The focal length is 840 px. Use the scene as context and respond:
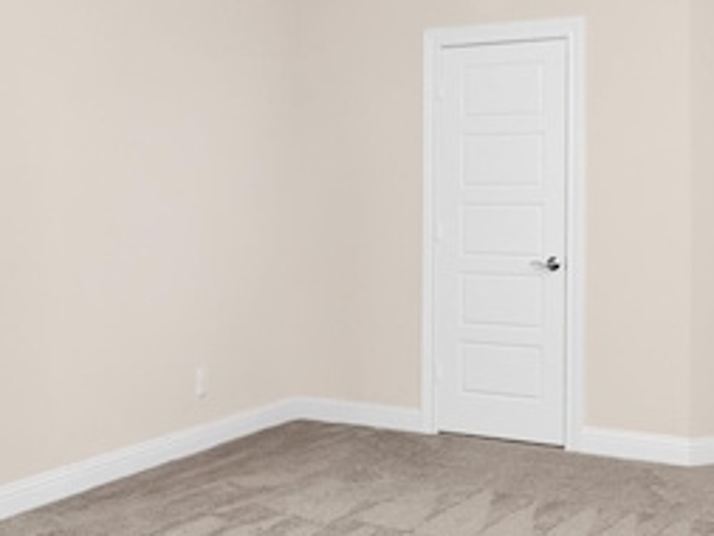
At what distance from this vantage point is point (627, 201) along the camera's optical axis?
392 cm

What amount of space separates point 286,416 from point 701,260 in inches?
98.9

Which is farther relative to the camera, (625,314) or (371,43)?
(371,43)

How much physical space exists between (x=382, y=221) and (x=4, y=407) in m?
1.97

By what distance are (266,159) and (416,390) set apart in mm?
1525

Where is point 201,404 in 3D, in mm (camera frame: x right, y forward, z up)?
(-724, 4555, -679)

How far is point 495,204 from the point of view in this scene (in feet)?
14.3

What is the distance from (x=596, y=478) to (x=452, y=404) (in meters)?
1.06

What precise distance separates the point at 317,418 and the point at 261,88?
1885mm

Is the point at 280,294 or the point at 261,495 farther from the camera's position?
the point at 280,294

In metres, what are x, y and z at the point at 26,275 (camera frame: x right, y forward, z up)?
(-1.26, 3.77, -0.02)

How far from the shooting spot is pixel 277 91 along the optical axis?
490cm

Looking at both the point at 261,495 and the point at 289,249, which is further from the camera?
the point at 289,249

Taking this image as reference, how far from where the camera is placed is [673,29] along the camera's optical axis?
3739 mm

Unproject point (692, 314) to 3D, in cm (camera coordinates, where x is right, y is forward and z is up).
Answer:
(160, 377, -23)

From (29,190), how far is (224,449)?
62.2 inches

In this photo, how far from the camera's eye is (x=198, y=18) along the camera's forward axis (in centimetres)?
443

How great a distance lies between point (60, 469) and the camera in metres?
3.91

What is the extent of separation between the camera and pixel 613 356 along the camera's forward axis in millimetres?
3995

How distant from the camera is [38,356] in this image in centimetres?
383

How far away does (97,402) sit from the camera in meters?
4.07
